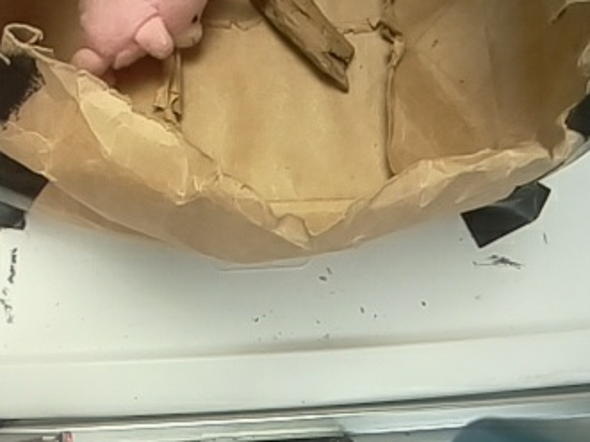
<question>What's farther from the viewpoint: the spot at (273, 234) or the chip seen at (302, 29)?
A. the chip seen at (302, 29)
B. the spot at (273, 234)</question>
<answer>A</answer>
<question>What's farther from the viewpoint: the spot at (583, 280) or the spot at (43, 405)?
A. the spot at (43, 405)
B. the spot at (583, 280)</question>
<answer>B</answer>
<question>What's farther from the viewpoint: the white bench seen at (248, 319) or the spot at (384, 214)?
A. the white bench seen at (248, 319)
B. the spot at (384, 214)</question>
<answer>A</answer>
